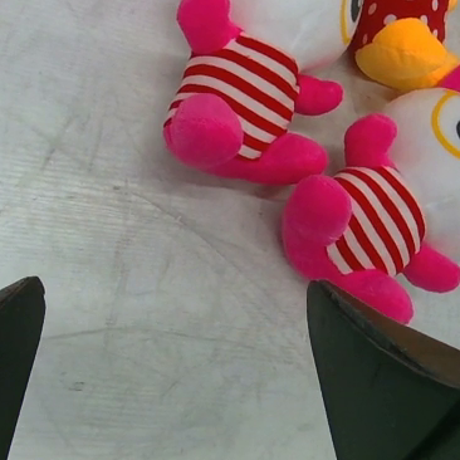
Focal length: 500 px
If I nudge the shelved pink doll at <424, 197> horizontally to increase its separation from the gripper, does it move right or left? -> Right
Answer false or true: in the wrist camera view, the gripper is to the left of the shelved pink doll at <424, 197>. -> True
